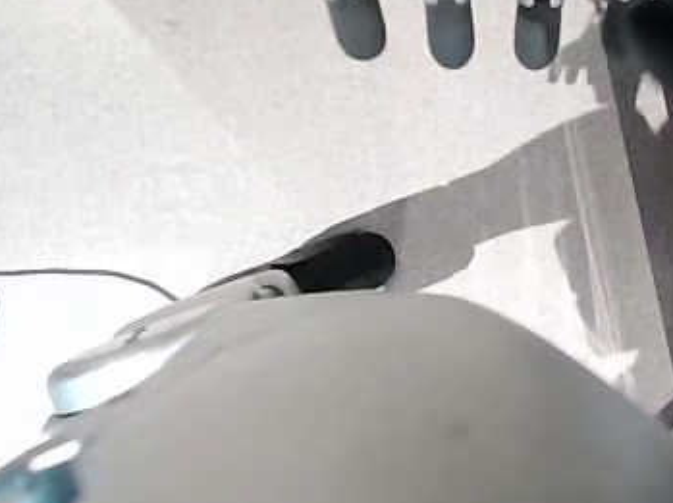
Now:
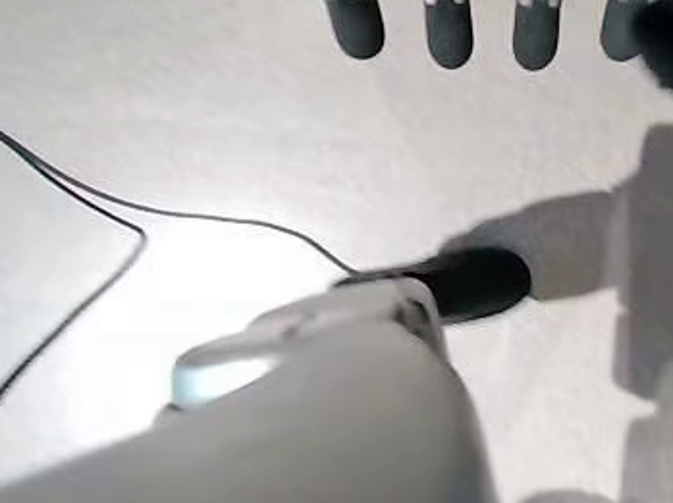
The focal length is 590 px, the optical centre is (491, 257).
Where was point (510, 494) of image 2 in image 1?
hidden
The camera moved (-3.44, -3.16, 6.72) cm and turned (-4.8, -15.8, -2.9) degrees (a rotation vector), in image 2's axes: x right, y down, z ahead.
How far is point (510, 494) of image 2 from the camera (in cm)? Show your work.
In image 1: hidden, so can't triangulate
Depth ≈ 54.9 cm
